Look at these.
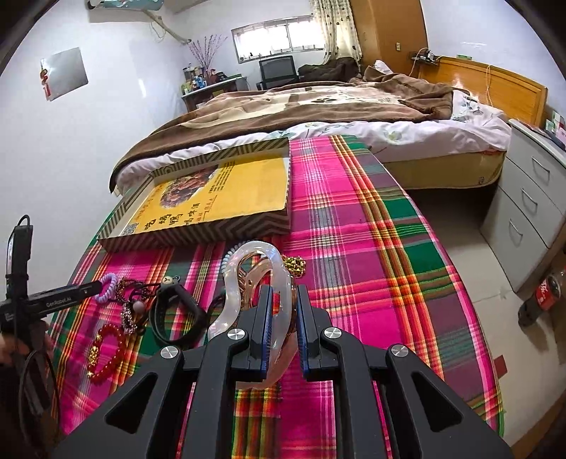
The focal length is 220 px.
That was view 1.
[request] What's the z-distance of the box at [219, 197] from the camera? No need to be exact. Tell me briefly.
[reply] The box at [219, 197] sits 322 mm from the camera.
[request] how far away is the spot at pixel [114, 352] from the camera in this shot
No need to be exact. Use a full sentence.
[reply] From the lens, the spot at pixel [114, 352] is about 160 mm away.
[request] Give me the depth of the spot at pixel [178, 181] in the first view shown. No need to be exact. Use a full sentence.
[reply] The depth at the spot at pixel [178, 181] in the first view shown is 416 mm.
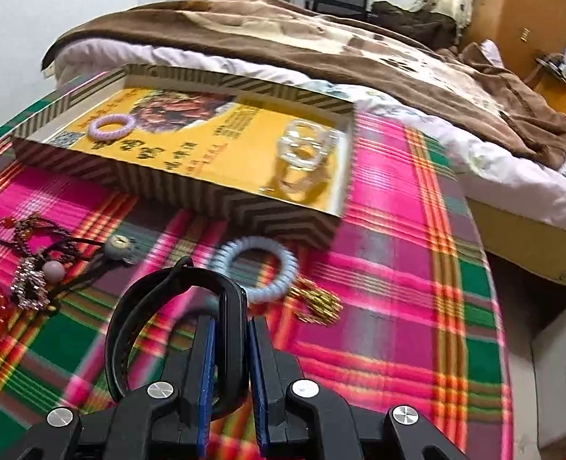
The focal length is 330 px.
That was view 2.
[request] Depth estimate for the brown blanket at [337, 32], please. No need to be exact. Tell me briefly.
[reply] The brown blanket at [337, 32] sits 1142 mm from the camera.
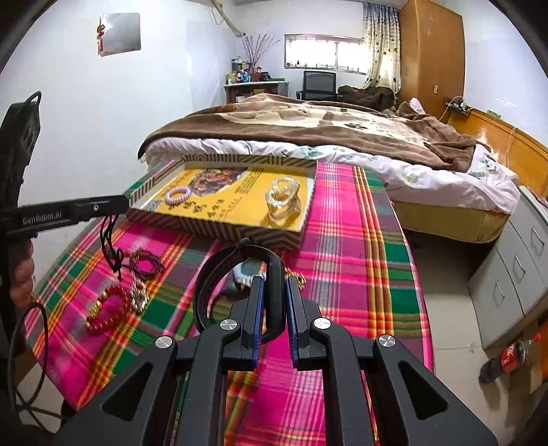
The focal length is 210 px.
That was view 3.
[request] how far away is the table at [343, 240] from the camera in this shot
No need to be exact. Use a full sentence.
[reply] Looking through the camera, the table at [343, 240] is about 281 mm away.
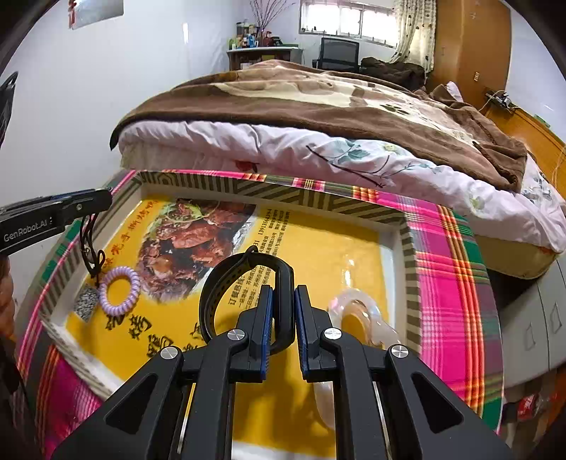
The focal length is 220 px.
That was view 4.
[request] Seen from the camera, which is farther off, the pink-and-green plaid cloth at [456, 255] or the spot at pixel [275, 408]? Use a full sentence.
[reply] Of the pink-and-green plaid cloth at [456, 255] and the spot at pixel [275, 408], the camera is farther from the pink-and-green plaid cloth at [456, 255].
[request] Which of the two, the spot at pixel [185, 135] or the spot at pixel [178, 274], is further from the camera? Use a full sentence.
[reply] In terms of distance to the camera, between the spot at pixel [185, 135] and the spot at pixel [178, 274] the larger belongs to the spot at pixel [185, 135].
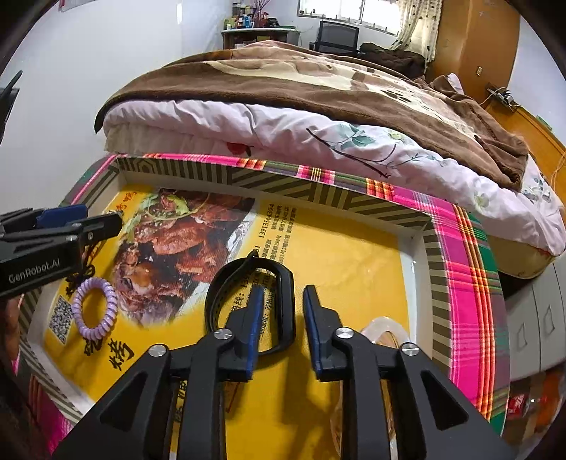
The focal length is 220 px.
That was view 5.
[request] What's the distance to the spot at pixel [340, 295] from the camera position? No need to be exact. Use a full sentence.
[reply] As far as I can tell, the spot at pixel [340, 295] is 145 mm from the camera.
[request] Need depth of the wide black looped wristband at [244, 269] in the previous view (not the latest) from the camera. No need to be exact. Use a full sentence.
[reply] The depth at the wide black looped wristband at [244, 269] in the previous view (not the latest) is 132 mm.
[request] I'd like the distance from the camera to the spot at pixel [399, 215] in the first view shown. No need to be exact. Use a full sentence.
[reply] The distance between the camera and the spot at pixel [399, 215] in the first view shown comes out to 231 mm.
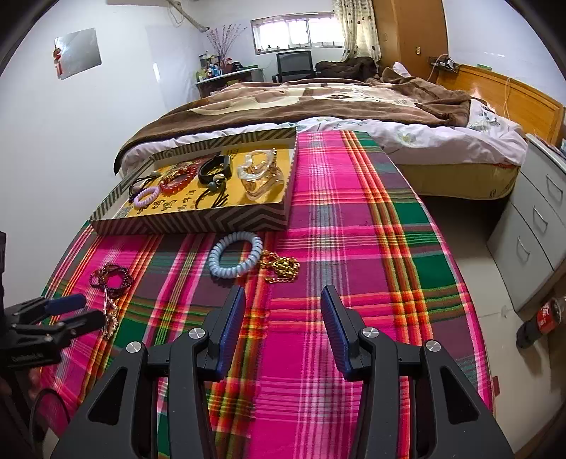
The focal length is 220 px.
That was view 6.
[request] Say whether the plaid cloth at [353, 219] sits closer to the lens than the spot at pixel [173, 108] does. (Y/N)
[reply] Y
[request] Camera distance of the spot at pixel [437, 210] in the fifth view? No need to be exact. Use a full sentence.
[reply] The depth of the spot at pixel [437, 210] in the fifth view is 209 mm.
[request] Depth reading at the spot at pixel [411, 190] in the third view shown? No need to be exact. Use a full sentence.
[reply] The picture puts the spot at pixel [411, 190] in the third view shown at a depth of 604 mm.
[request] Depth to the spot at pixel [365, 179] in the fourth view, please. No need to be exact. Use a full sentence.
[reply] The estimated depth of the spot at pixel [365, 179] in the fourth view from the camera is 442 mm.
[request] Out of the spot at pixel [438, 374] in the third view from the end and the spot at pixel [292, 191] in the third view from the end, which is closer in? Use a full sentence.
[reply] Between the spot at pixel [438, 374] in the third view from the end and the spot at pixel [292, 191] in the third view from the end, the one that comes first in depth is the spot at pixel [438, 374] in the third view from the end.
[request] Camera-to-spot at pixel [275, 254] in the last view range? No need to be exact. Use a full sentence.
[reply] The z-distance from the camera to the spot at pixel [275, 254] in the last view is 193 mm.
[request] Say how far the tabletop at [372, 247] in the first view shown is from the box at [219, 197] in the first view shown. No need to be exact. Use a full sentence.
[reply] The segment joining the tabletop at [372, 247] in the first view shown and the box at [219, 197] in the first view shown has a length of 230 mm.
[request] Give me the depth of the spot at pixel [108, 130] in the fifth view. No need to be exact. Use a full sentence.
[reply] Seen from the camera, the spot at pixel [108, 130] in the fifth view lies at a depth of 479 mm.
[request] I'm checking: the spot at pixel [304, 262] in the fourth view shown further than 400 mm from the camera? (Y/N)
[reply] N
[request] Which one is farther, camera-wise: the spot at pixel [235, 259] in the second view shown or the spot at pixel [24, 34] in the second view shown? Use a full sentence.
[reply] Between the spot at pixel [235, 259] in the second view shown and the spot at pixel [24, 34] in the second view shown, the more distant from the lens is the spot at pixel [24, 34] in the second view shown.
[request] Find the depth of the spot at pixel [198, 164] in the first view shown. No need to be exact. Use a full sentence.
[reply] The estimated depth of the spot at pixel [198, 164] in the first view shown from the camera is 422 mm.
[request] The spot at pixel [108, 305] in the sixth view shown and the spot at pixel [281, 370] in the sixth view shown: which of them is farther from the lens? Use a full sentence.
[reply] When the spot at pixel [108, 305] in the sixth view shown and the spot at pixel [281, 370] in the sixth view shown are compared by camera distance, the farther is the spot at pixel [108, 305] in the sixth view shown.
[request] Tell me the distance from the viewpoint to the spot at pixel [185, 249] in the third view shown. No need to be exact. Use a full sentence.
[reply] Looking through the camera, the spot at pixel [185, 249] in the third view shown is about 277 mm away.
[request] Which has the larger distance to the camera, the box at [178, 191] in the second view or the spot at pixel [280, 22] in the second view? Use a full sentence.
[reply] Comparing the spot at pixel [280, 22] in the second view and the box at [178, 191] in the second view, the more distant object is the spot at pixel [280, 22] in the second view.
